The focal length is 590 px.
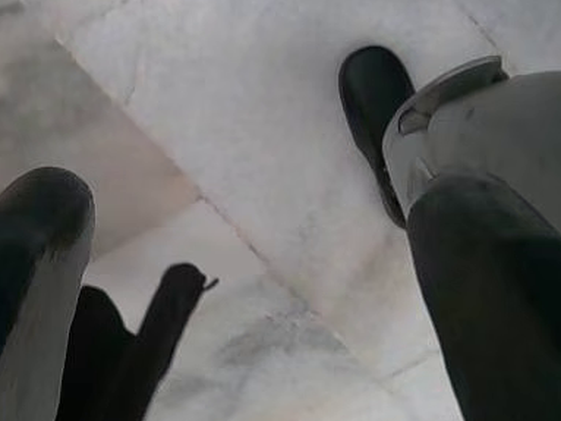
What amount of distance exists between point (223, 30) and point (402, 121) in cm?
23.4

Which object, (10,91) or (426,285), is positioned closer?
(426,285)

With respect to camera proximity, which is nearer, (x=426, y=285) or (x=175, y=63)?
(x=426, y=285)

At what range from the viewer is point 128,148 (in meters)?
0.617

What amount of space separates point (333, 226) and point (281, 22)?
0.712ft

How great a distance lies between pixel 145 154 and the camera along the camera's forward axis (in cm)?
61.9

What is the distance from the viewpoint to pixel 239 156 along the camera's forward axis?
619 mm

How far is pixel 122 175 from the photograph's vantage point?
62.6 cm

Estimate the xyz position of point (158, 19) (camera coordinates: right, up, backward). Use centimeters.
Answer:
(-12.1, 19.2, -57.7)

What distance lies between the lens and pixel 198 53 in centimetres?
58.7

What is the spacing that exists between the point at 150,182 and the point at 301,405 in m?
0.314

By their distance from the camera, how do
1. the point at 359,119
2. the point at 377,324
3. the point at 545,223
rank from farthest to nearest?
the point at 377,324
the point at 359,119
the point at 545,223

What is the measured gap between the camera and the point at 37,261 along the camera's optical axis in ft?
0.229

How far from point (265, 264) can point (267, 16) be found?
26.1cm

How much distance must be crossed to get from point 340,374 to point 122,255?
281mm

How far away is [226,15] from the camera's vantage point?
577 mm

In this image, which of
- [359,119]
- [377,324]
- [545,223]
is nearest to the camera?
[545,223]

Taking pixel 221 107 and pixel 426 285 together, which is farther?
pixel 221 107

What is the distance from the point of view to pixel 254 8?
1.887 ft

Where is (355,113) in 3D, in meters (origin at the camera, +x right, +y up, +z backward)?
(0.072, 0.095, -0.584)

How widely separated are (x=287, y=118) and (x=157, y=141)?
0.455 feet

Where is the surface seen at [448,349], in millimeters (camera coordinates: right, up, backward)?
(25, -21, -95)

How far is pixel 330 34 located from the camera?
583mm
